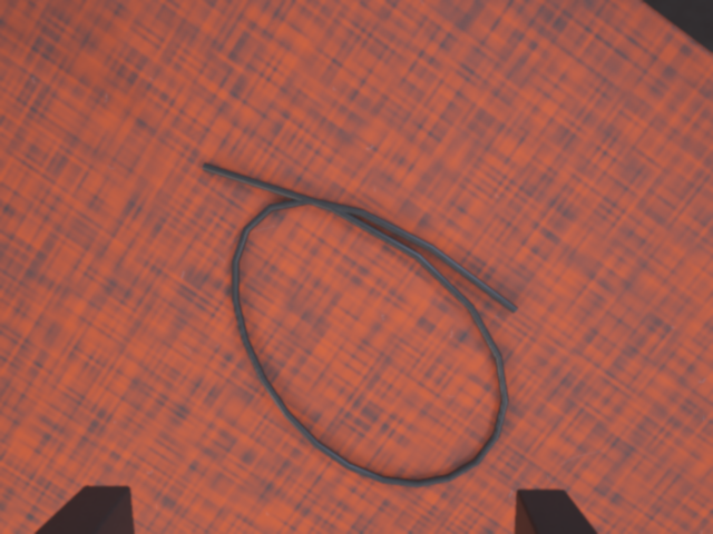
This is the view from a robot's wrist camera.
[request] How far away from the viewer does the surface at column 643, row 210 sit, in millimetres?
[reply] 281 millimetres.
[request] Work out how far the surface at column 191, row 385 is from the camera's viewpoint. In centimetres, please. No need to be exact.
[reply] 30 centimetres.
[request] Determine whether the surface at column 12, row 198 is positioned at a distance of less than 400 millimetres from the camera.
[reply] Yes.
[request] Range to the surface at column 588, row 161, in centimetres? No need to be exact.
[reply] 28 centimetres.
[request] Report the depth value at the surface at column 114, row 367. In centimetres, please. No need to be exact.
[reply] 30 centimetres.
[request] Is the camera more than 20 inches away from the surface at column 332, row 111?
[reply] No.
